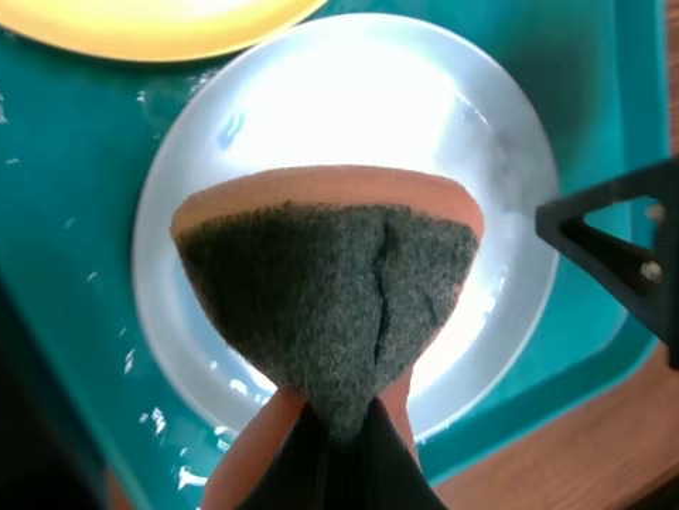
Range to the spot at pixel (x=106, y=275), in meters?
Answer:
About 0.179 meters.
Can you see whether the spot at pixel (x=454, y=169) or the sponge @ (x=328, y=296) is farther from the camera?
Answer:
The spot at pixel (x=454, y=169).
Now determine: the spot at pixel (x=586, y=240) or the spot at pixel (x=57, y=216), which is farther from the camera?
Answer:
The spot at pixel (x=586, y=240).
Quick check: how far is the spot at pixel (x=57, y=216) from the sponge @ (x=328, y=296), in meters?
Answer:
About 0.138 meters.
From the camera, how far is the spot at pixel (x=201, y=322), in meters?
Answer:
About 0.195 meters.
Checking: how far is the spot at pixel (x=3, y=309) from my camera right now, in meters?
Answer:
About 0.169 meters.
